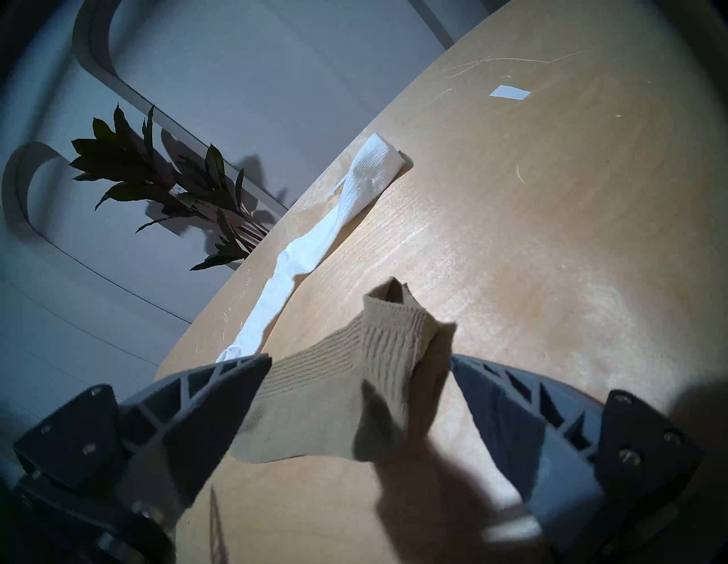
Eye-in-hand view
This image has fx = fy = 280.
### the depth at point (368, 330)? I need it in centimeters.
From the lens, point (368, 330) is about 12.9 centimeters away.

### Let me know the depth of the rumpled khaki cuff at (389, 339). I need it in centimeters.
The rumpled khaki cuff at (389, 339) lies at roughly 12.1 centimeters from the camera.

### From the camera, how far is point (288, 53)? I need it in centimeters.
Point (288, 53) sits 132.5 centimeters from the camera.

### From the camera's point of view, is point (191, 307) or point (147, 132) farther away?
Checking point (147, 132) against point (191, 307), the farther from the camera turns out to be point (191, 307).

